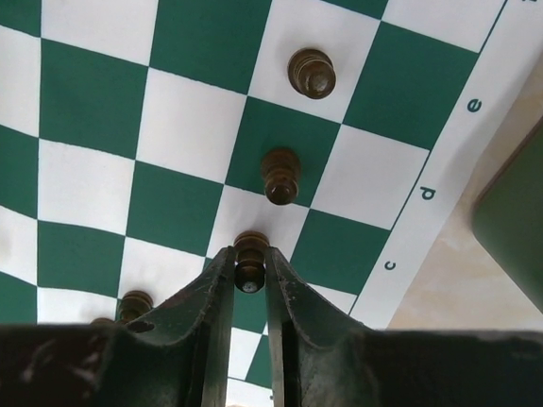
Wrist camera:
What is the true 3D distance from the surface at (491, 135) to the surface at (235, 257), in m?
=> Approx. 0.110 m.
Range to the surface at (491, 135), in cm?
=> Approx. 14.2 cm.
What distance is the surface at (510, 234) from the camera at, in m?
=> Approx. 0.131 m.
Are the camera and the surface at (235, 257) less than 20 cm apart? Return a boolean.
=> True
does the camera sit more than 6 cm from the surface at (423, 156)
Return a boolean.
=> True
